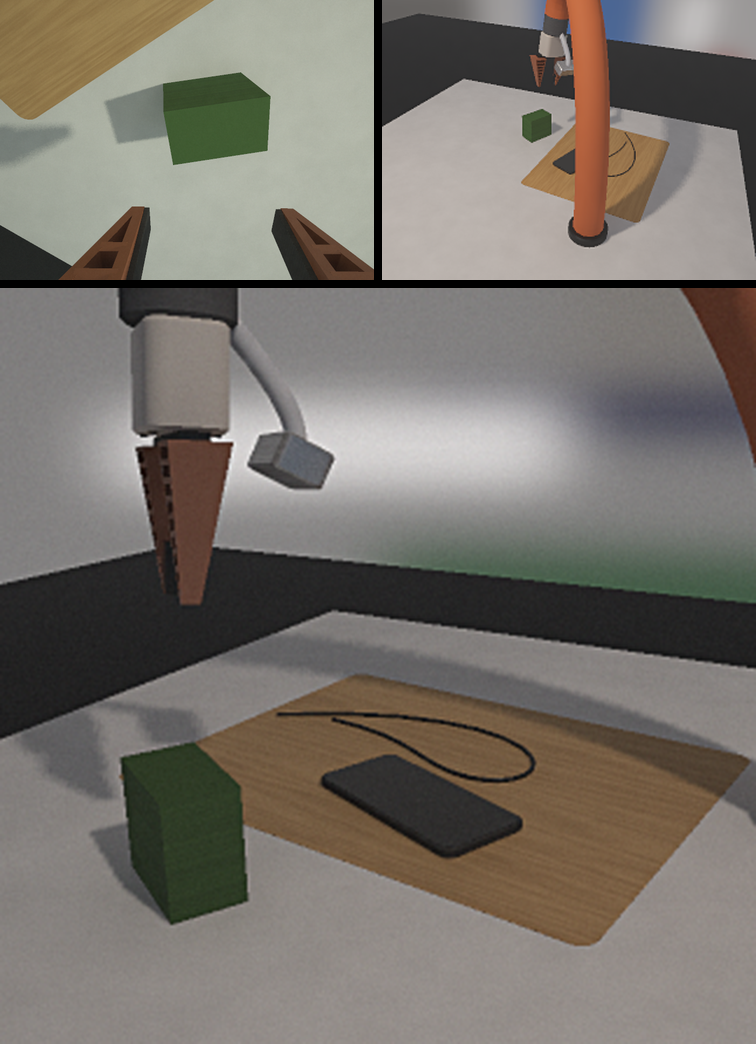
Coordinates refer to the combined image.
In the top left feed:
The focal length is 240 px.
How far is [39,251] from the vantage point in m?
1.576

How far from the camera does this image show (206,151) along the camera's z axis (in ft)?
0.643

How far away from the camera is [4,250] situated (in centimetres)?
154.1

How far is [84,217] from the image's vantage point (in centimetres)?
32.1

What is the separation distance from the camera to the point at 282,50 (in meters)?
0.238

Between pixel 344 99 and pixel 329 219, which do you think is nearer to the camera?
pixel 344 99

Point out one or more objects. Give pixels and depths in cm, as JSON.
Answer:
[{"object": "block", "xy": [215, 118], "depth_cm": 18.2}]

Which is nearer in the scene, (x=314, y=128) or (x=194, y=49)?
(x=194, y=49)

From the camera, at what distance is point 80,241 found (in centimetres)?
34.4

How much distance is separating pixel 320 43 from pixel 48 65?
0.877ft

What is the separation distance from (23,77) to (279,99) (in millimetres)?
264

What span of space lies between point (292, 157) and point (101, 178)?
245mm

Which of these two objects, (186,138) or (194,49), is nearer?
(186,138)

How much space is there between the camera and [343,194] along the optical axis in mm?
346

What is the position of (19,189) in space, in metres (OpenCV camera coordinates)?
(-0.205, 0.061, 0.290)

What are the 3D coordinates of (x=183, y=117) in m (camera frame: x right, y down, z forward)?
(-0.003, -0.017, 0.179)

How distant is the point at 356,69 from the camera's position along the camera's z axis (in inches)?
10.02

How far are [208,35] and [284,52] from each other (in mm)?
80
